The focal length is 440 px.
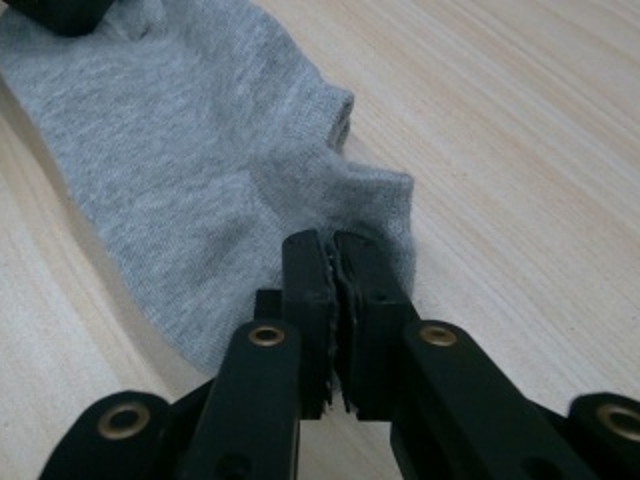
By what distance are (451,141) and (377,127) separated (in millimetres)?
25

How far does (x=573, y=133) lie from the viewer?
0.157 meters

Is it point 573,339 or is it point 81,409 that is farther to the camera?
point 573,339

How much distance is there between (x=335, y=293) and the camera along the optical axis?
0.083 m

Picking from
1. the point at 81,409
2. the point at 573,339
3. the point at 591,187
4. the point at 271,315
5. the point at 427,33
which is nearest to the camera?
the point at 271,315

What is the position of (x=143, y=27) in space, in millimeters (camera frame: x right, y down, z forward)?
(-63, -76, 150)

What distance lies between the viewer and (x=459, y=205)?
14.0cm

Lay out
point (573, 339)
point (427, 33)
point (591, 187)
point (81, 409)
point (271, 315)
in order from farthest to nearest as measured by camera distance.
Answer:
point (427, 33) > point (591, 187) > point (573, 339) > point (81, 409) > point (271, 315)

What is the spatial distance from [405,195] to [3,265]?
0.114 meters

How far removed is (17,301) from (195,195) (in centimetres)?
5.9

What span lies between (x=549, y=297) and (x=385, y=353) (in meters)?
0.078

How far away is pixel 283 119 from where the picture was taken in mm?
118

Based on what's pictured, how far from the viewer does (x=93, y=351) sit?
112mm

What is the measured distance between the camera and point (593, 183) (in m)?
0.149

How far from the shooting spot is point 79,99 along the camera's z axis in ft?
0.432

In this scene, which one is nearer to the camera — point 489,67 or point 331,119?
point 331,119

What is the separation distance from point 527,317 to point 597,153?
0.068 m

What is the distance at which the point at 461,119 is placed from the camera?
0.155m

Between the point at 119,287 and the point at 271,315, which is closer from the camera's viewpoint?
the point at 271,315

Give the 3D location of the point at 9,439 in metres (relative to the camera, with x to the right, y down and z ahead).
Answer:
(-0.077, 0.049, 0.102)

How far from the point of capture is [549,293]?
131 millimetres

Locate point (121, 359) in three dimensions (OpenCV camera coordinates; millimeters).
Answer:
(-53, 32, 112)

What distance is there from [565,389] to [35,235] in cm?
15.6
